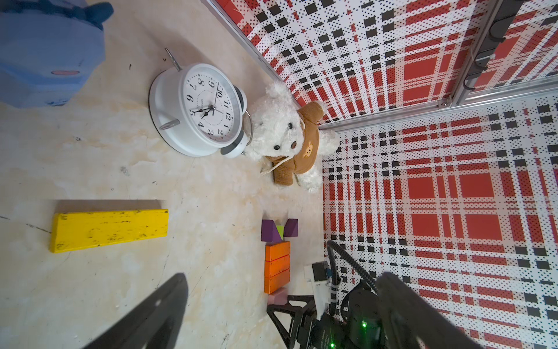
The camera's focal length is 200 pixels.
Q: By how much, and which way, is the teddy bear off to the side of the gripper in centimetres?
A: Right by 1.2 centimeters
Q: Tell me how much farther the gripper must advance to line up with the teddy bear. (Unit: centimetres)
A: 28.9 centimeters
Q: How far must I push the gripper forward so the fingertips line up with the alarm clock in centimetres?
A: 19.4 centimeters
